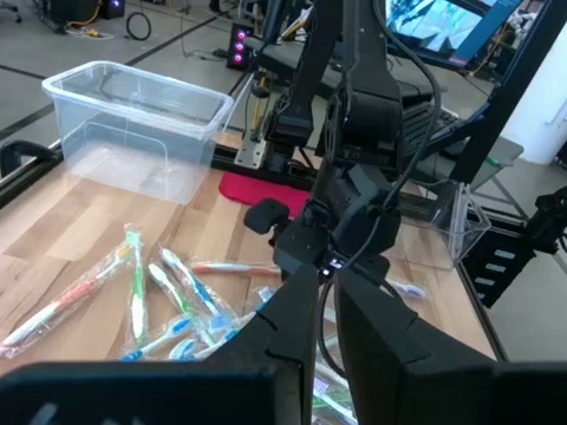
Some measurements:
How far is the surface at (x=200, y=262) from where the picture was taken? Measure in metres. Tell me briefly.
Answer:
Somewhere near 0.53 m.
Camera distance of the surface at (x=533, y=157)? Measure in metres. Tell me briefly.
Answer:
Looks like 3.82 m.
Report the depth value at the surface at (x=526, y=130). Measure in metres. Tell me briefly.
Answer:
Maybe 3.72 m.
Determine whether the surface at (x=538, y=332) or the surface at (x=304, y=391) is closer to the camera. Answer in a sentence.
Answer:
The surface at (x=304, y=391) is closer to the camera.
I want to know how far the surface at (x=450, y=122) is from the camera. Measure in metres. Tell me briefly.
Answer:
1.12 m.
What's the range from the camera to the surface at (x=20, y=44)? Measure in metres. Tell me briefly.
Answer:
Around 3.35 m.
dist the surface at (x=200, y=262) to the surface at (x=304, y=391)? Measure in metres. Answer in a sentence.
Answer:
I'd say 0.48 m.
